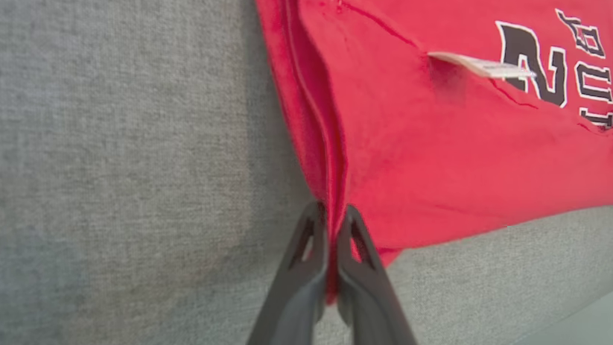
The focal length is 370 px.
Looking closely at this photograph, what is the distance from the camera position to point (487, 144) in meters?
0.177

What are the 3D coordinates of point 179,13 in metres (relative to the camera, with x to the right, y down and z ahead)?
(-0.037, -0.046, 0.109)

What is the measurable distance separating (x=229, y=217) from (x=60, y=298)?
4.9cm

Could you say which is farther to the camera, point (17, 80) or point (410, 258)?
point (410, 258)

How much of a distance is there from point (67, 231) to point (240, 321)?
0.058 meters

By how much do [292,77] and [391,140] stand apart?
0.154 ft

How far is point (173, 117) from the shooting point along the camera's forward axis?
0.107m

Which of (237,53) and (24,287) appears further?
(237,53)

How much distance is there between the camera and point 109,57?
0.099 meters

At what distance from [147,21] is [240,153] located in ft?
0.147

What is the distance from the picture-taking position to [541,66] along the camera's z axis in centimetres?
21.6

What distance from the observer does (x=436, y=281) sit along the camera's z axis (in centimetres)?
16.7

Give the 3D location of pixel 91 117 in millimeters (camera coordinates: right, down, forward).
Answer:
(-56, -14, 96)

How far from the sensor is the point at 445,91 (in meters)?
0.164

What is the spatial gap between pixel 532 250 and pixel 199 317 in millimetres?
195

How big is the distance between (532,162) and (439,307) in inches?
3.84

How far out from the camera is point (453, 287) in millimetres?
172

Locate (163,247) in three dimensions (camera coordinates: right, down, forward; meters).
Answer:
(-0.041, 0.022, 0.104)

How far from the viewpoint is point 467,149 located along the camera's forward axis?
6.64 inches

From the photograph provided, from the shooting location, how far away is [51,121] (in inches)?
3.58

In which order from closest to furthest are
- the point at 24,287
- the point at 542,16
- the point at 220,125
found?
the point at 24,287 → the point at 220,125 → the point at 542,16

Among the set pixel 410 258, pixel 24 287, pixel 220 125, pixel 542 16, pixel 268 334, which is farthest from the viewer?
pixel 542 16

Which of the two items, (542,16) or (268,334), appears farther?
(542,16)
